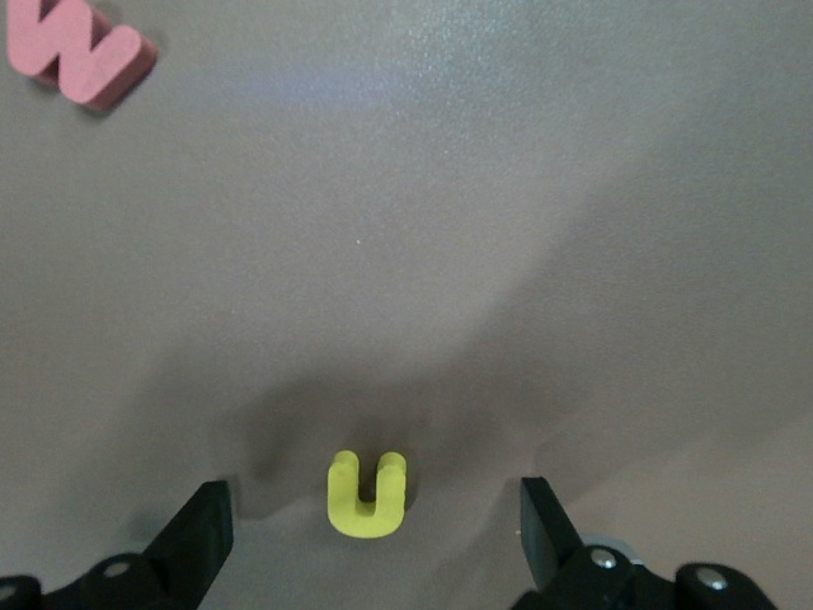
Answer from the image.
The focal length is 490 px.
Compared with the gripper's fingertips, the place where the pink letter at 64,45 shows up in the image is higher.
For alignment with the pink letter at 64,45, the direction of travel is left.
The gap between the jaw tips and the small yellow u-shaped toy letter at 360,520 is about 0.7 in.
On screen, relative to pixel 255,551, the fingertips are higher.
